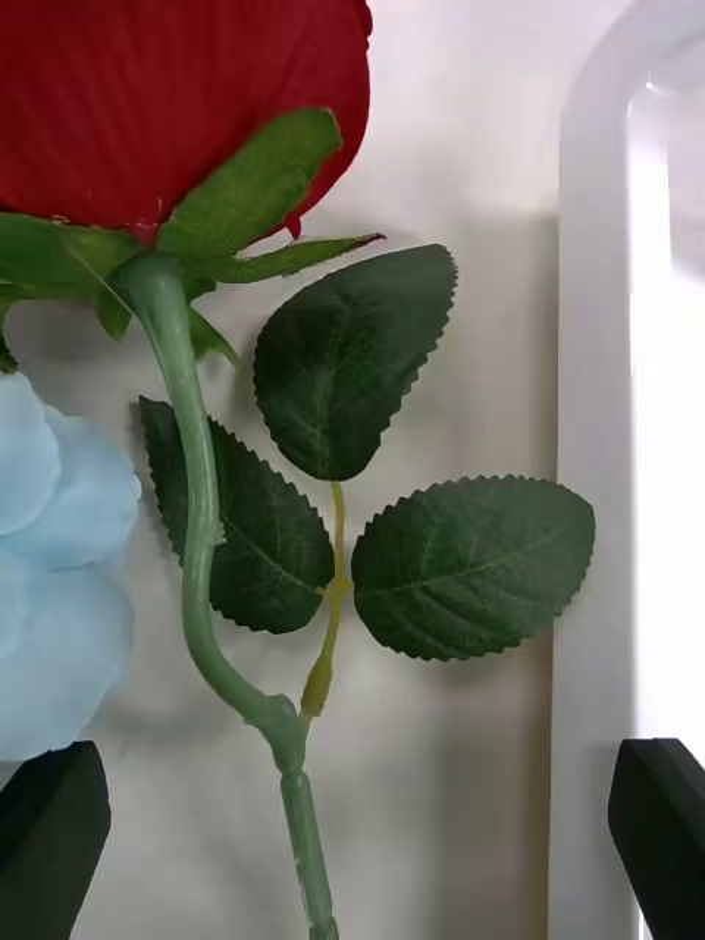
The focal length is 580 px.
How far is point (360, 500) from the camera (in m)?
0.135
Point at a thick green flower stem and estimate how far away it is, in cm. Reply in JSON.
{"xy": [154, 291], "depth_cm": 9.2}
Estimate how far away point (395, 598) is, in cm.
10.7
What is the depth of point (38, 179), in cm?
7.3
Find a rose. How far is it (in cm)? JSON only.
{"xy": [87, 112], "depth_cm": 7.0}
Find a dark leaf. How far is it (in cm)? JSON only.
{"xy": [463, 569], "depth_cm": 10.4}
